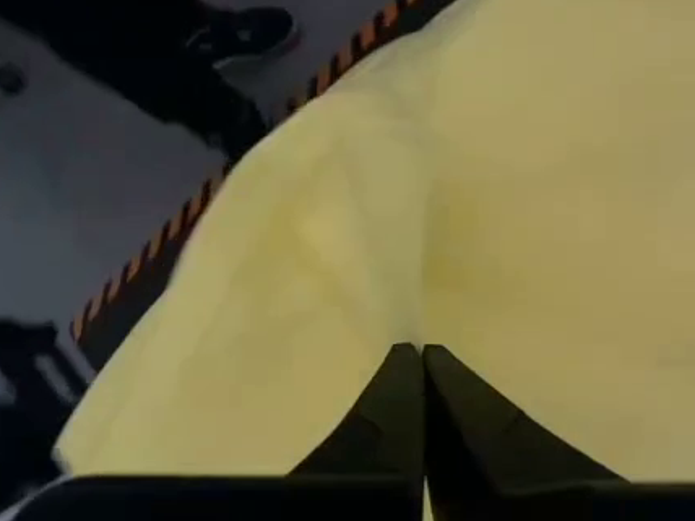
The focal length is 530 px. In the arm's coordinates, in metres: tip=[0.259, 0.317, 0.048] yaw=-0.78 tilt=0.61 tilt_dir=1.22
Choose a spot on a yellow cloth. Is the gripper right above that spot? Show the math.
Yellow cloth: at (565, 198)
Spot straight below the gripper: (443, 368)
Offset right in the picture ≈ 0.038 m
Offset up in the picture ≈ 0.051 m
Picture right, in the arm's axes = (cos(yaw), sin(yaw)) = (cos(-0.78), sin(-0.78)) = (0.711, -0.703)
Picture up, in the arm's axes = (-sin(yaw), cos(yaw)) = (0.703, 0.711)
Move = offset right × picture right + offset up × picture up = 0.038 × (0.711, -0.703) + 0.051 × (0.703, 0.711) = (0.063, 0.010) m
Goal = tip + move = (0.259, 0.317) + (0.063, 0.010) = (0.322, 0.327) m
Length of the move = √(0.063² + 0.010²) = 0.064 m
Lined up (within 0.02 m)? 0.064 ≥ 0.02, so no
